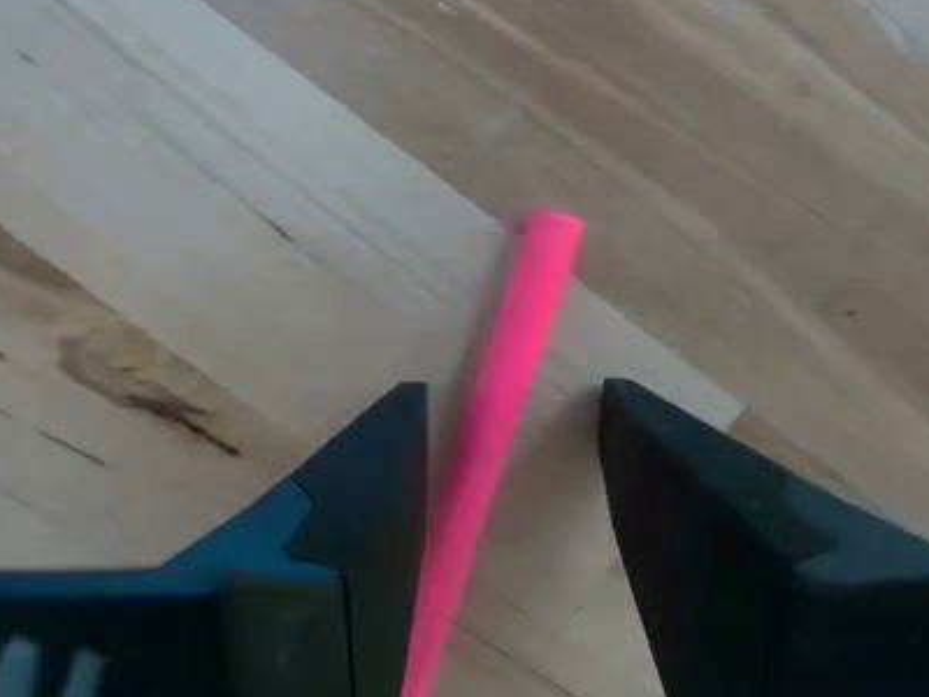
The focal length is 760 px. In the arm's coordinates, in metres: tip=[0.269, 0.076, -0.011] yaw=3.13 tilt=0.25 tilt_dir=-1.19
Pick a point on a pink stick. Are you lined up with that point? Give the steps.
Pink stick: pixel (498, 386)
Where the gripper would land: (526, 409)
Error right in the image: about -0.004 m
Error up in the image: about 0.004 m
Image right, in the arm's axes = (cos(yaw), sin(yaw)) = (cos(3.13), sin(3.13)) = (-1.000, 0.012)
Image up, in the arm's axes = (-sin(yaw), cos(yaw)) = (-0.012, -1.000)
Move = error right * image right + error up * image up = -0.004 * (-1.000, 0.012) + 0.004 * (-0.012, -1.000) = (0.004, -0.004) m
Goal = tip + move = (0.269, 0.076) + (0.004, -0.004) = (0.273, 0.072) m
Length of the move = sqrt(0.004^2 + (-0.004)^2) = 0.006 m
Lined up (within 0.02 m)? 0.006 < 0.02, so yes
